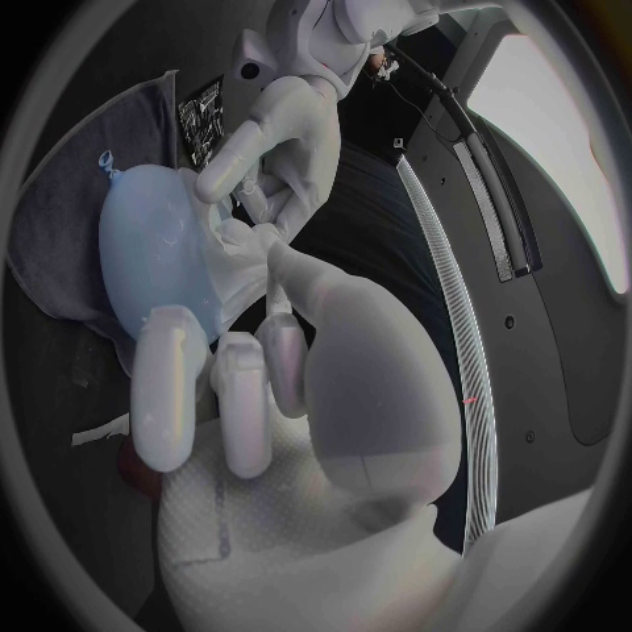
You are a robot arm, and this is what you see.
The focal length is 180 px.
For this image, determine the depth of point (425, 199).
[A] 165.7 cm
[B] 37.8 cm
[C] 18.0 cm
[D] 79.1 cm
A
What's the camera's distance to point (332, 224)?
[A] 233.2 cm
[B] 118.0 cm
B
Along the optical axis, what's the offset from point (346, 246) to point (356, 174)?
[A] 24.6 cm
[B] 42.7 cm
B
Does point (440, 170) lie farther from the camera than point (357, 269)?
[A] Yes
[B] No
A
